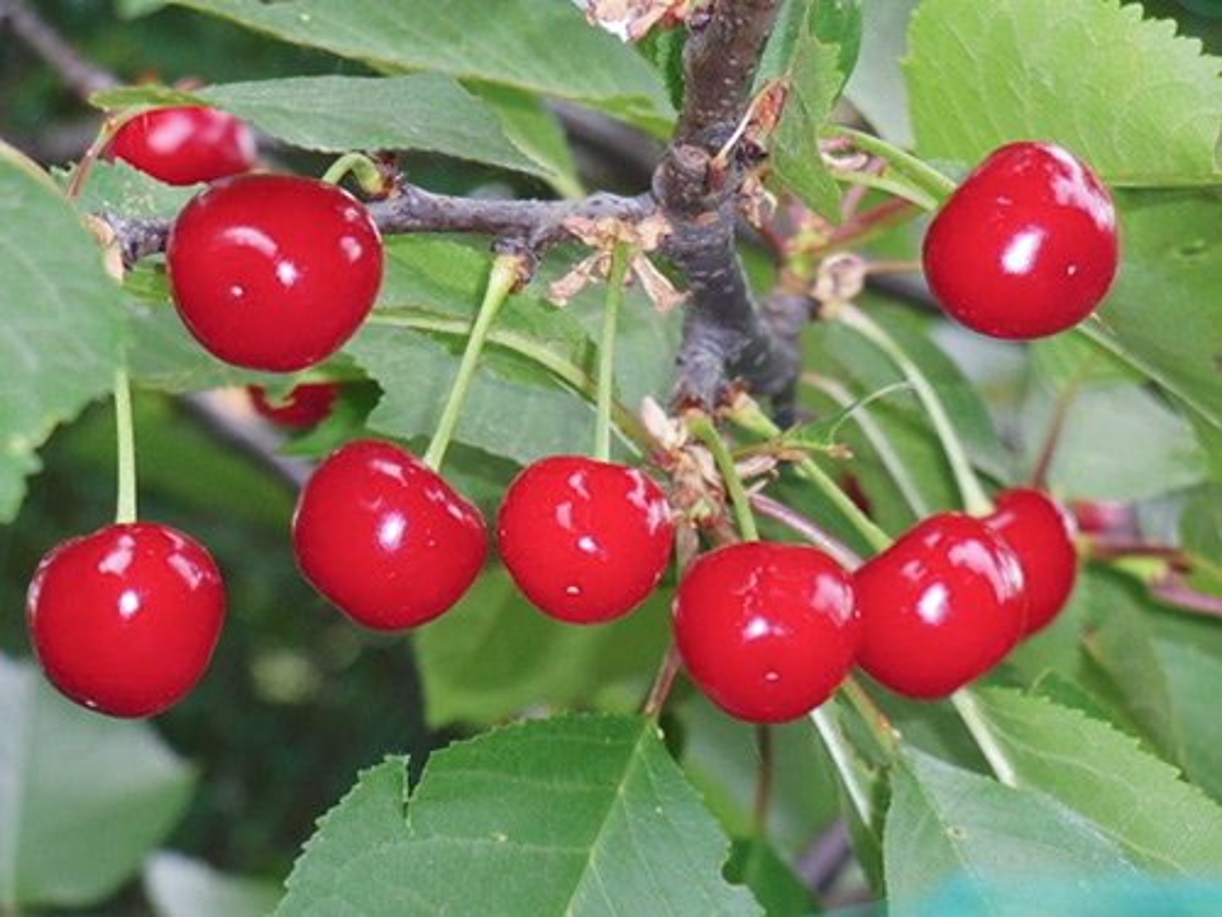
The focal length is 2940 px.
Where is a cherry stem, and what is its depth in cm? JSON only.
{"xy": [609, 350], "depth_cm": 32.0}
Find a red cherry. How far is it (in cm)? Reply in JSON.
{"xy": [272, 270], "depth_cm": 28.8}
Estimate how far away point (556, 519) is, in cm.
30.8
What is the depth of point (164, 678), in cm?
30.4
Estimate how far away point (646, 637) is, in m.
0.47
